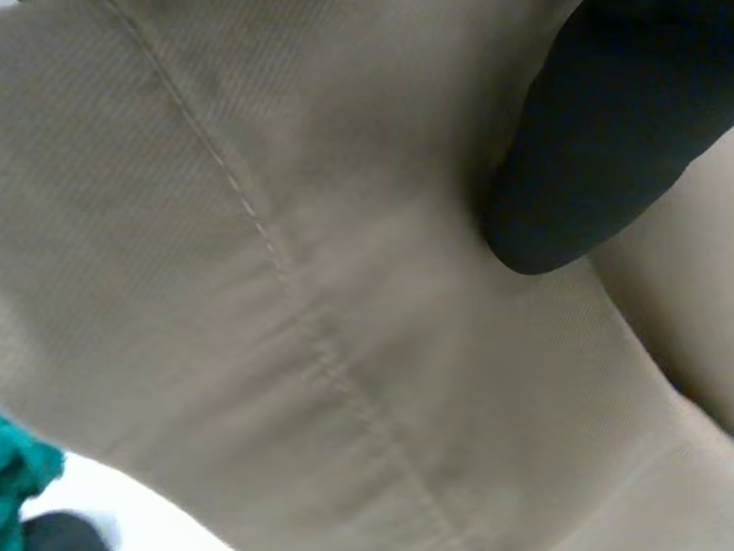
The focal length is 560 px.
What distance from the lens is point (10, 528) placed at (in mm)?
276

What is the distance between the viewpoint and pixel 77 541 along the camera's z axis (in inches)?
11.19

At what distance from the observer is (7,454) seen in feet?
0.94

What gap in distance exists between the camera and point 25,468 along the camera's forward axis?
29.1cm

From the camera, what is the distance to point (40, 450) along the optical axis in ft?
0.97
